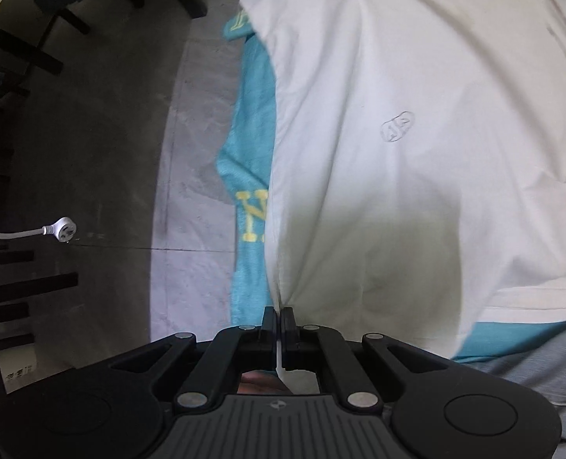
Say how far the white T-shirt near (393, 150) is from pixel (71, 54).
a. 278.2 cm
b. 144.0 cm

b.

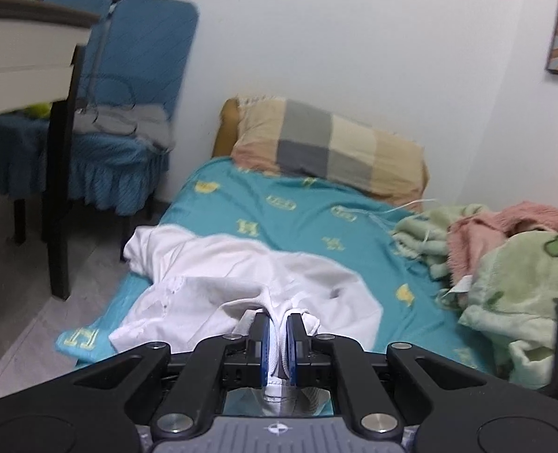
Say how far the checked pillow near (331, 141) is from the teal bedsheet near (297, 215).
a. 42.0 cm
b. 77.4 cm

a.

